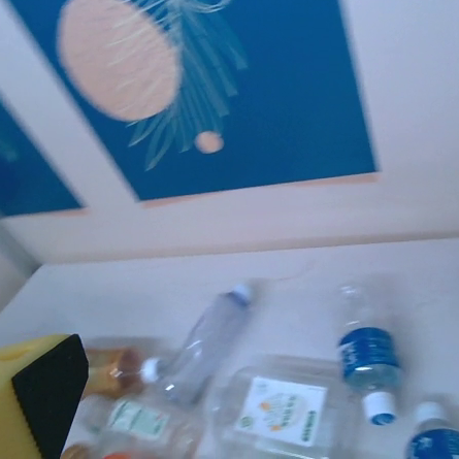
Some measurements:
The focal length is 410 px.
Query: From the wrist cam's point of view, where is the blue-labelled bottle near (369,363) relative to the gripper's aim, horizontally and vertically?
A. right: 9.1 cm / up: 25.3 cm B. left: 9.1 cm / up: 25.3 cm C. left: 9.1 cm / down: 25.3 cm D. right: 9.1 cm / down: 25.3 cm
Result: D
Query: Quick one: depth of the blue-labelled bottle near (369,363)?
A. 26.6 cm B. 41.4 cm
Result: B
